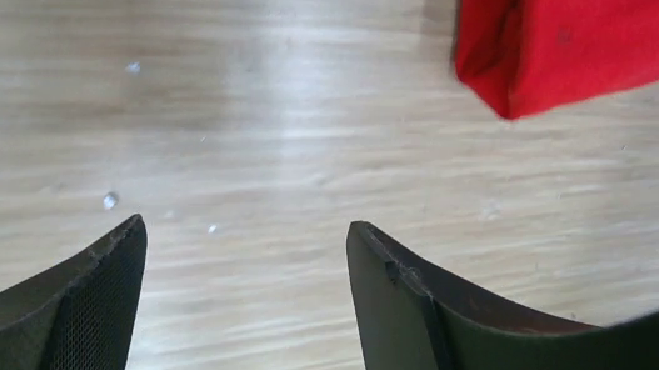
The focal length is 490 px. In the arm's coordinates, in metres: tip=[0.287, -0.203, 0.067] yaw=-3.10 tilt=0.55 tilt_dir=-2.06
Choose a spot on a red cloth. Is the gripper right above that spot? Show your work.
Red cloth: at (558, 29)
Spot straight below the gripper: (209, 160)
Offset right in the picture ≈ 0.149 m
Offset up in the picture ≈ 0.050 m
Picture right, in the arm's axes = (cos(yaw), sin(yaw)) = (cos(-3.10), sin(-3.10)) = (-0.999, -0.042)
Picture up, in the arm's axes = (-sin(yaw), cos(yaw)) = (0.042, -0.999)
Move = offset right × picture right + offset up × picture up = 0.149 × (-0.999, -0.042) + 0.050 × (0.042, -0.999) = (-0.147, -0.056) m
New position = tip + move = (0.287, -0.203) + (-0.147, -0.056) = (0.140, -0.259) m
Distance to move = √((-0.147)² + (-0.056)²) = 0.157 m
Lined up (within 0.02 m)? 0.157 ≥ 0.02, so no
